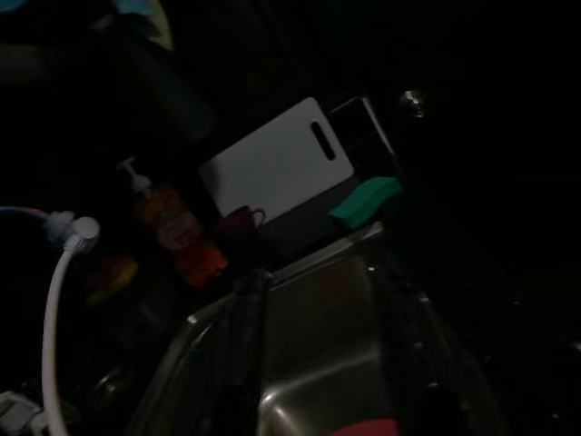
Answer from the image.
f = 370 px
* **estimated depth of the spot at pixel (323, 207):** 68.9 centimetres.
* **distance from the spot at pixel (201, 249) to the spot at pixel (396, 321):** 61.5 centimetres.
* **the spot at pixel (374, 383) distance to camera:** 54.8 centimetres.
* **the spot at pixel (329, 353) distance from viewpoint:** 59.1 centimetres.
